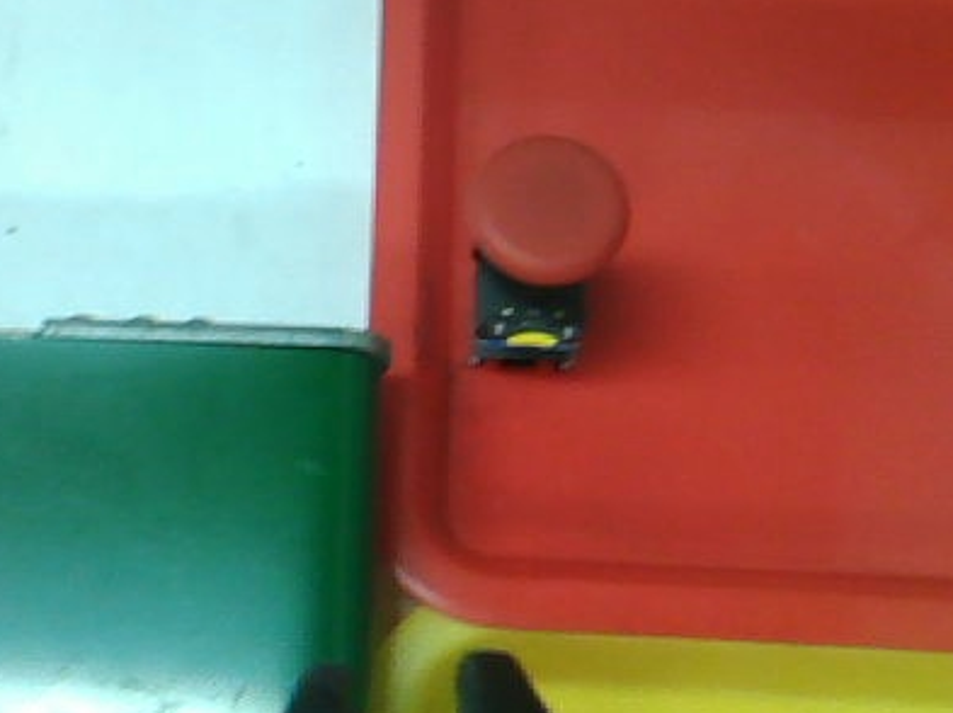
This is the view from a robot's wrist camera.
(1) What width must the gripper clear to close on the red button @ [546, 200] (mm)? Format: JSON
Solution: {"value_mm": 37}
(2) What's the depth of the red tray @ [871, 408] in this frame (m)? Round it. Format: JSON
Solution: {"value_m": 0.35}
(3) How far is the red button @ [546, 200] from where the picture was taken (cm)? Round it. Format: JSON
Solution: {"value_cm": 29}
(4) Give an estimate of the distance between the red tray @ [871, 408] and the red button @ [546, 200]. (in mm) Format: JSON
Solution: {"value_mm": 127}
